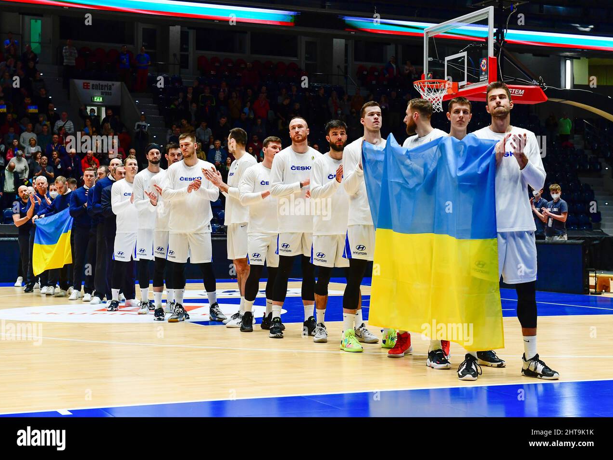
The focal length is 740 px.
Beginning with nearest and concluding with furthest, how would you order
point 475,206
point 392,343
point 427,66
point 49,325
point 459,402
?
1. point 459,402
2. point 475,206
3. point 392,343
4. point 49,325
5. point 427,66

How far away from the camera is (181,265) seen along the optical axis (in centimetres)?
913

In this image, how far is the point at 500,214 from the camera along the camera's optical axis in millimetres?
5678

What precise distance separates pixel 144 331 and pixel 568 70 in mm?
27506

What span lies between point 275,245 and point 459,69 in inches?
401

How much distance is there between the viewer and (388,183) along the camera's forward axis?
6.52m

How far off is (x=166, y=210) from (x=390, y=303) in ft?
12.8

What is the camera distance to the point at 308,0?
22813 mm

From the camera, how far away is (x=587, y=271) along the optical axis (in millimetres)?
13688

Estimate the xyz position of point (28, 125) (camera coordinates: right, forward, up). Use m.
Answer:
(-7.05, 18.83, 2.65)

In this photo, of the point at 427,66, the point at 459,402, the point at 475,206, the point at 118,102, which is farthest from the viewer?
the point at 118,102

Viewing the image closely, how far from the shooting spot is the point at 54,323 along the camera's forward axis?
910 cm

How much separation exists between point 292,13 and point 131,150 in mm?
9026

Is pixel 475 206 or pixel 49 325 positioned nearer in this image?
pixel 475 206

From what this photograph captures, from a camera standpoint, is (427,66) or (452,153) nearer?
(452,153)

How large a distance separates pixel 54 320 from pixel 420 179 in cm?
538

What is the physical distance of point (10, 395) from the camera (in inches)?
192

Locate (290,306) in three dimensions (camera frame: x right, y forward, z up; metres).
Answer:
(-0.25, 11.33, -1.16)

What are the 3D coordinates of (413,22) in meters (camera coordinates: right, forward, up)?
(3.39, 23.61, 6.57)

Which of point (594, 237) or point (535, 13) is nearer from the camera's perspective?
point (594, 237)

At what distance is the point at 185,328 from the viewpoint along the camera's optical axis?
8.62 m

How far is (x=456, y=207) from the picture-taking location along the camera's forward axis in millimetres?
5803

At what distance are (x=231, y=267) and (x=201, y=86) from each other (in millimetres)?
9038
